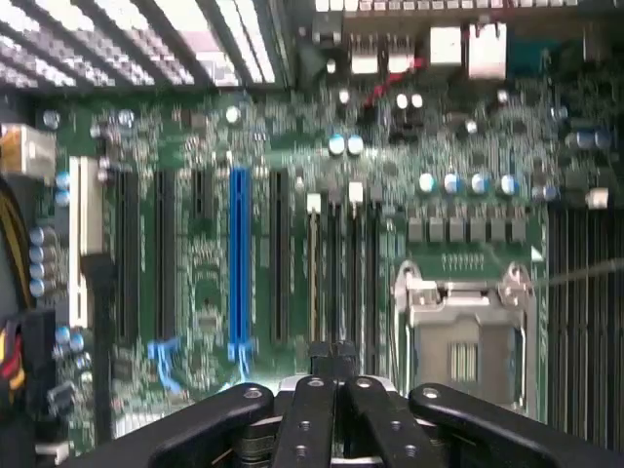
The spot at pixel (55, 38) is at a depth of 5.9 in.
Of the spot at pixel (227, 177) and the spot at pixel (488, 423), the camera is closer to the spot at pixel (488, 423).
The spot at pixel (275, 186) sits 7.8 in from the camera.
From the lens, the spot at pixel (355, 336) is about 7.9 in away.
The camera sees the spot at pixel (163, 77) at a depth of 7.3 in.
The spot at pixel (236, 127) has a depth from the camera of 8.1 in.
